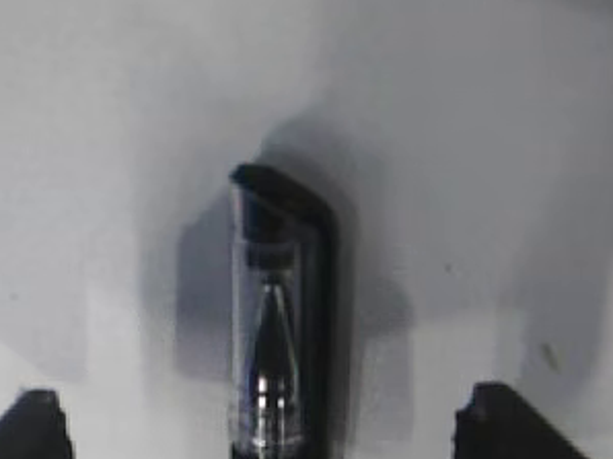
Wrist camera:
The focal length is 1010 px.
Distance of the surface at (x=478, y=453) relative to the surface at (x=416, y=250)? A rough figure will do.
The surface at (x=416, y=250) and the surface at (x=478, y=453) sit about 30 mm from each other.
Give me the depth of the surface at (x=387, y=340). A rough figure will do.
The surface at (x=387, y=340) lies at roughly 133 mm from the camera.
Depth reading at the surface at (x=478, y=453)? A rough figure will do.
The camera sees the surface at (x=478, y=453) at a depth of 106 mm.
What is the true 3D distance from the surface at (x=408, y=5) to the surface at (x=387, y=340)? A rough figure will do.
The estimated distance from the surface at (x=387, y=340) to the surface at (x=408, y=5) is 43 mm.
